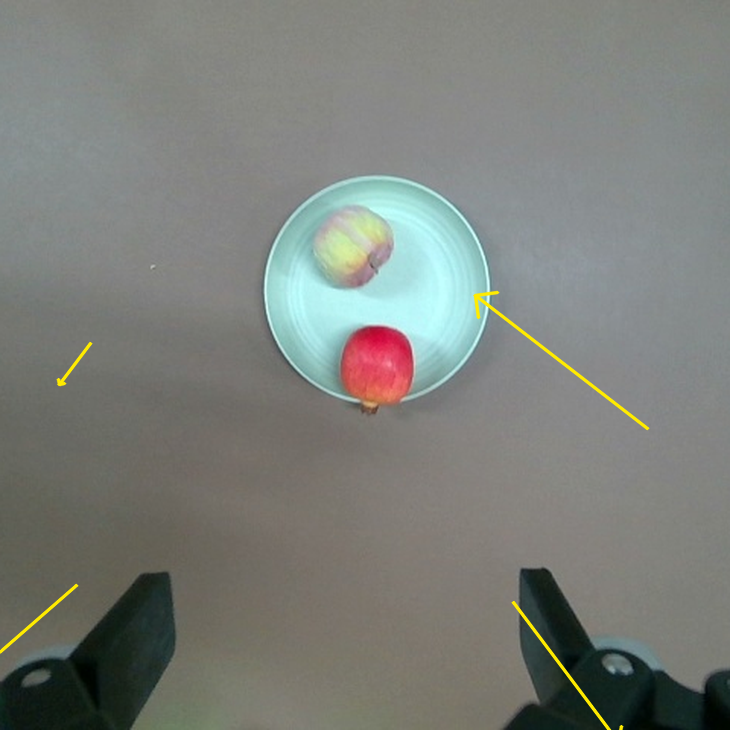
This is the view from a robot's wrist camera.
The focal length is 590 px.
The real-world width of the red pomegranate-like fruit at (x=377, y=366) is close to 6.8 cm.
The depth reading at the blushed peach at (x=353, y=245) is 53.8 cm.
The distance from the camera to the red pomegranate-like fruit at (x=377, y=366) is 54.9 cm.
